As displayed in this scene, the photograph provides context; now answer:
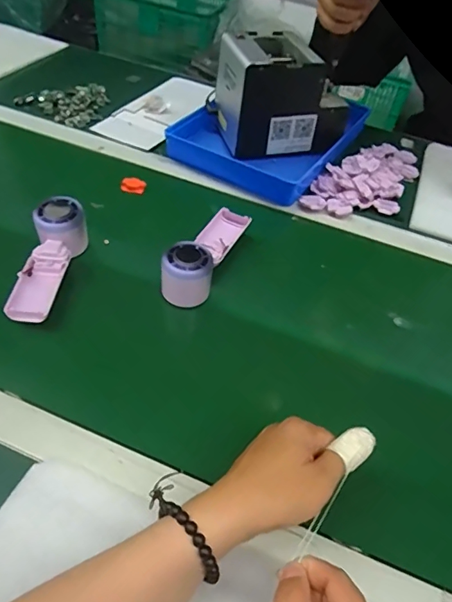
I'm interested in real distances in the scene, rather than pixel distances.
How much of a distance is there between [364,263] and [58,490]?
43.4 cm

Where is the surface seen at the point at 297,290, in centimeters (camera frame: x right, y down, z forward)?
(8.7, -1.3, 58.2)

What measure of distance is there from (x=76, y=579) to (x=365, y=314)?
1.329 ft

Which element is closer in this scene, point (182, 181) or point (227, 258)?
point (227, 258)

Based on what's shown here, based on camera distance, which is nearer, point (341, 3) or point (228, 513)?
point (228, 513)

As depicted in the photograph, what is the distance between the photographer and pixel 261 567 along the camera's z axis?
0.346 m

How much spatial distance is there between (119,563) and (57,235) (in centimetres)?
37.7

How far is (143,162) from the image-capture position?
73.1 cm

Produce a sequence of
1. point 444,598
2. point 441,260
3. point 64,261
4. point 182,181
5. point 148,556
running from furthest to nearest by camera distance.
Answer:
point 182,181 → point 441,260 → point 64,261 → point 444,598 → point 148,556

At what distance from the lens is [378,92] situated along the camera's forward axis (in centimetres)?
207.9

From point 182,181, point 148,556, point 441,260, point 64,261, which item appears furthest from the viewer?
point 182,181

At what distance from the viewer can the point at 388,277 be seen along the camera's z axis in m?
0.599

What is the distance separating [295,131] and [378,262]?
0.266 meters

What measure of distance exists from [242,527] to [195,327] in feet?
0.948

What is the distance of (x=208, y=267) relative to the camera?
52.7 cm

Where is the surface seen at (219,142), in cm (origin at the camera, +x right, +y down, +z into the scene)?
(-1.1, -26.2, 79.7)

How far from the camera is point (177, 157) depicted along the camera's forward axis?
0.735 metres

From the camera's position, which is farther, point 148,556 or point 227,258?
point 227,258

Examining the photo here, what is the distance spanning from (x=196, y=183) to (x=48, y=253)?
249mm

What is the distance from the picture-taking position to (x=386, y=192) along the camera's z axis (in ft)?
2.349

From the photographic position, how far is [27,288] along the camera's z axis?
523mm

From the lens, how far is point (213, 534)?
0.308 metres

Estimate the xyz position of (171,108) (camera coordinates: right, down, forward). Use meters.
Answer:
(-0.096, -0.336, 0.839)
